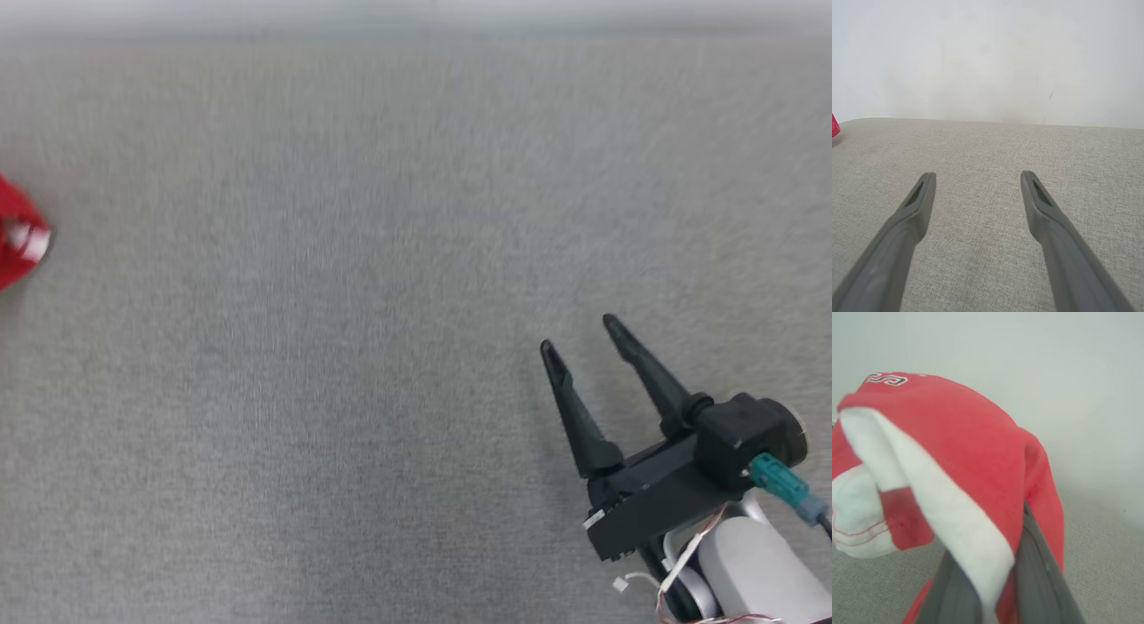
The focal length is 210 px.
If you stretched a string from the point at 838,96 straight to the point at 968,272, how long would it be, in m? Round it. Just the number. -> 0.91
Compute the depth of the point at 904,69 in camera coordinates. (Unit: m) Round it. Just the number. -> 0.62
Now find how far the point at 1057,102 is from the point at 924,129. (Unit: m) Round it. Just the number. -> 0.31
